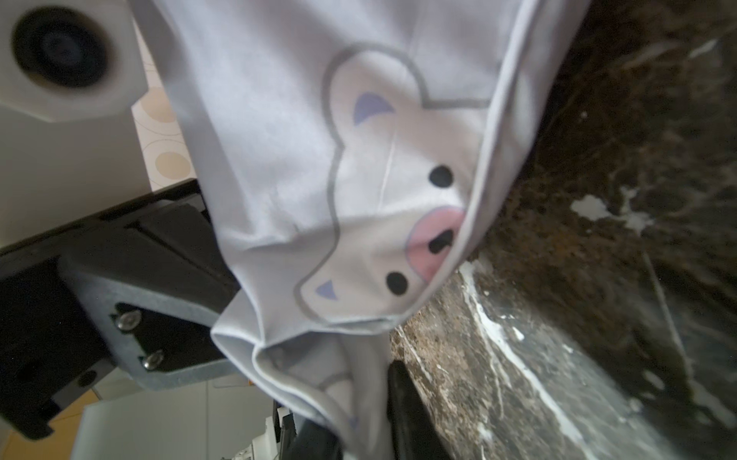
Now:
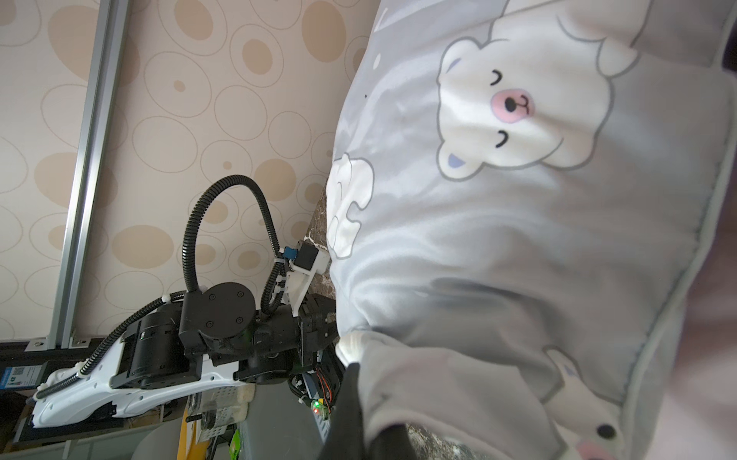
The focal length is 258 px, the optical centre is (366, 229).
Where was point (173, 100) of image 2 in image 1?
out of view
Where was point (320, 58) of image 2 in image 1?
out of view
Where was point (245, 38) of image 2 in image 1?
out of view
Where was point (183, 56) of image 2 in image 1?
out of view
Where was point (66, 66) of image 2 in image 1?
out of view
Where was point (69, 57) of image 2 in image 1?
out of view
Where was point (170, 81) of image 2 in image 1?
out of view
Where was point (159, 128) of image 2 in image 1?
out of view
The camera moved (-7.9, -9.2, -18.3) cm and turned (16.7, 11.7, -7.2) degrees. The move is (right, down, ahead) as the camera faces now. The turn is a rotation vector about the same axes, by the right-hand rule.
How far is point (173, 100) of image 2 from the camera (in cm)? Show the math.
Match in image 1: out of view, so can't triangulate
Depth ≈ 48.9 cm
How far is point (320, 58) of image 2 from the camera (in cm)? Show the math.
Match in image 1: out of view, so can't triangulate
Depth ≈ 59.6 cm
